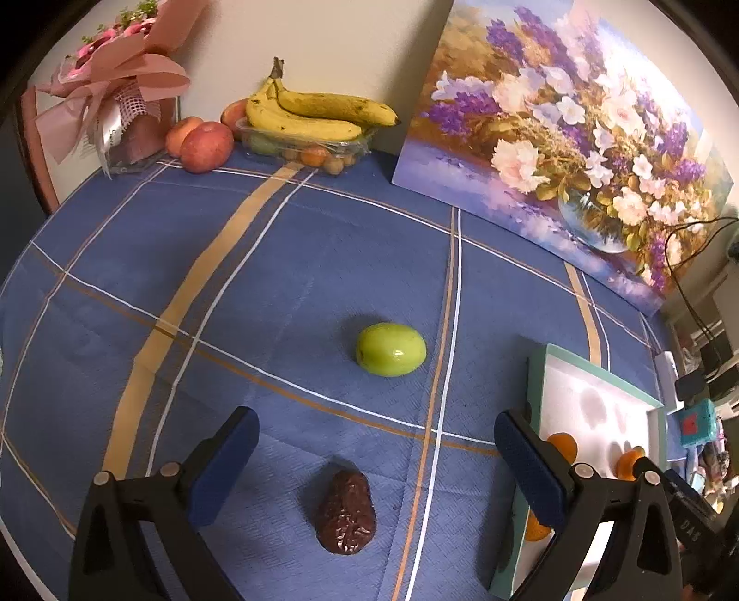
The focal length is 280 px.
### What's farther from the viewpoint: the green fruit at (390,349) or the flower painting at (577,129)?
The flower painting

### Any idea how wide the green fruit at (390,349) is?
52 mm

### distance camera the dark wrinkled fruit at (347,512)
135 mm

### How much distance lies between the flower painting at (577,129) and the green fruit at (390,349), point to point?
368 mm

